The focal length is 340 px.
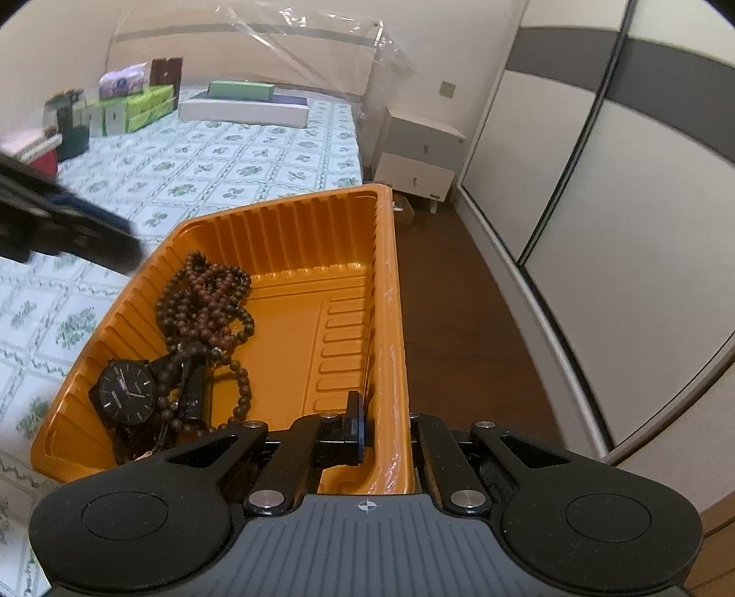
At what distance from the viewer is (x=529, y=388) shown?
3.488 feet

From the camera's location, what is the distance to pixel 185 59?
4.077 feet

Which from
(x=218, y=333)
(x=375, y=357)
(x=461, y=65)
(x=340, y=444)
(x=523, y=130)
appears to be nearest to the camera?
(x=340, y=444)

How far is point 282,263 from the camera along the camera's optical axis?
0.284m

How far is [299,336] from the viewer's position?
0.226 meters

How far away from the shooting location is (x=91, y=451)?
0.443 ft

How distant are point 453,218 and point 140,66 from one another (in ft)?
5.539

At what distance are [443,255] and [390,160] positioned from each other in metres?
0.543

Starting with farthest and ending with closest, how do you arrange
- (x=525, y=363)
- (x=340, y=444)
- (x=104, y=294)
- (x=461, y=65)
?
(x=461, y=65) > (x=525, y=363) > (x=104, y=294) > (x=340, y=444)

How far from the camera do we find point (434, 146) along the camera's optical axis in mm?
1526

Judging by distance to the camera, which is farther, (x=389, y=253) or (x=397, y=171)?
(x=397, y=171)

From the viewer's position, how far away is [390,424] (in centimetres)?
10.1

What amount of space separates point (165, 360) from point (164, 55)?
201.3 centimetres

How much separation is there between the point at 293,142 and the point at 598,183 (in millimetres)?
962

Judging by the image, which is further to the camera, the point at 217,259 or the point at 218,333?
the point at 217,259

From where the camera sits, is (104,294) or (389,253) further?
(104,294)

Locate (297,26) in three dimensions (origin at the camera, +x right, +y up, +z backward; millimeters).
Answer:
(-351, 1472, -1242)

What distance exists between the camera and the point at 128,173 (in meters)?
0.455

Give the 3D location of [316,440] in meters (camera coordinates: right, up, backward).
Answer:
(-0.013, -0.032, -0.086)

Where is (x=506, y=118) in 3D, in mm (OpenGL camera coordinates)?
(708, 1011, -1425)

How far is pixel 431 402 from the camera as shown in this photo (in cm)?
95.4

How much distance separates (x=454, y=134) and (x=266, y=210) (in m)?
1.557

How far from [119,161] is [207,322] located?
0.531 meters
